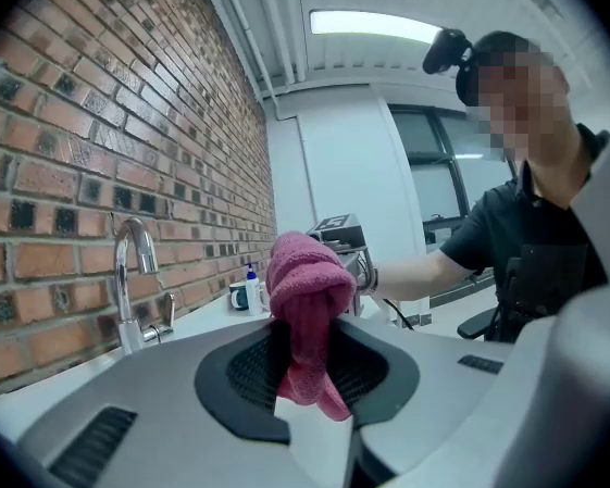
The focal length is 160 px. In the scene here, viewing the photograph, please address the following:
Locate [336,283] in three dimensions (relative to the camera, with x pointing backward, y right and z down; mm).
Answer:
(-84, 17, 21)

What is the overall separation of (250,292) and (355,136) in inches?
69.60

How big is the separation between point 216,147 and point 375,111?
72.38 inches

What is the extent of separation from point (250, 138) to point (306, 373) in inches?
52.47

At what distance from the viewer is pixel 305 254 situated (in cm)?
9.5

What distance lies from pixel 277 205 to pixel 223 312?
1.21 metres

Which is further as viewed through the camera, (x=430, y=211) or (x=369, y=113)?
(x=430, y=211)

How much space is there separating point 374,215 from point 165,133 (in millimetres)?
1582

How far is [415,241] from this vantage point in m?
1.47

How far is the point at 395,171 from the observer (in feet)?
4.81

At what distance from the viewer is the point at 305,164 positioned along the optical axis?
1.54 meters

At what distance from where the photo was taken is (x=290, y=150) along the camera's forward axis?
1.54 metres

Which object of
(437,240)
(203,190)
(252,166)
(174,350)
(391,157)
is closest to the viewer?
(174,350)

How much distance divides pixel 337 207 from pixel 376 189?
435 millimetres

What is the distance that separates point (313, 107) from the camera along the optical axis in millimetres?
1507

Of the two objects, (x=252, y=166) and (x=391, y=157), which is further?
(x=391, y=157)

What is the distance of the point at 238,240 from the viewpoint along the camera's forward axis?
0.76m

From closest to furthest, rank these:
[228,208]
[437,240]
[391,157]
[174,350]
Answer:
[174,350] → [228,208] → [391,157] → [437,240]

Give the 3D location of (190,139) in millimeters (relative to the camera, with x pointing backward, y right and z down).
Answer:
(-434, -396, -360)

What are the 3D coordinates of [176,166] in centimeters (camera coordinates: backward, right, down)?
(-38.3, -38.4, -22.8)

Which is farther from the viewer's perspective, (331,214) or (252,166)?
(331,214)

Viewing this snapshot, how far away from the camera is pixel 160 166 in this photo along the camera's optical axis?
1.055 feet

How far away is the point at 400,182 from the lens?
4.804 ft
